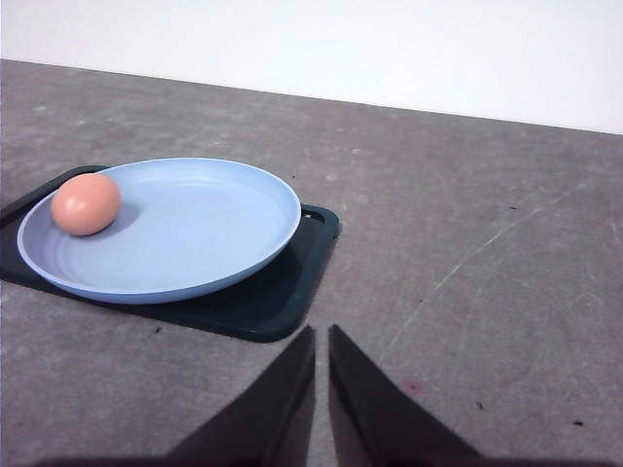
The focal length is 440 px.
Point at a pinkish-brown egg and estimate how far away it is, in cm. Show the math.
Pixel: (88, 201)
Edges: (85, 174), (85, 234)
Size in the image = 234 - 174 = 60 px
True size ≈ 4.8 cm
Distance from the camera = focal length · true size / size in the image = 440 · 4.8 / 60 = 35.2 cm
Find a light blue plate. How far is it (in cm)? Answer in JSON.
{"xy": [200, 224], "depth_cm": 36.5}
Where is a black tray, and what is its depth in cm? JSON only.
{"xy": [263, 308], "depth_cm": 29.1}
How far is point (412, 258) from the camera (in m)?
0.361
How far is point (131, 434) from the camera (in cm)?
21.9
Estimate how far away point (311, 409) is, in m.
0.108
